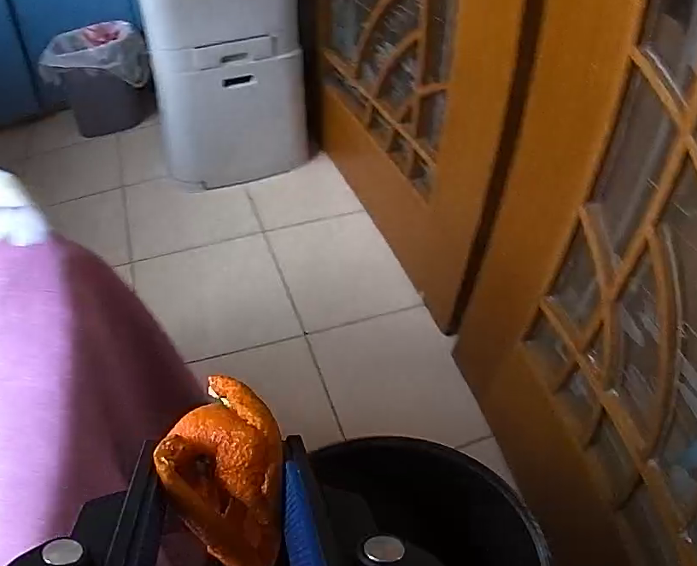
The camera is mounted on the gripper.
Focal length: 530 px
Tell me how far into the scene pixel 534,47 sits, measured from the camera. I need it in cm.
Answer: 56.3 cm.
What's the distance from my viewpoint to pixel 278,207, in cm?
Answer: 119.6 cm.
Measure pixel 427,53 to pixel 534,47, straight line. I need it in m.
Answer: 0.239 m.
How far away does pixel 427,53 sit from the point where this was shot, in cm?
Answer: 76.7 cm.
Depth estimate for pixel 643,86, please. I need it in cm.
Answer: 42.6 cm.
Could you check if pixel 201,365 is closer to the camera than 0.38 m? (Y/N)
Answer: N.
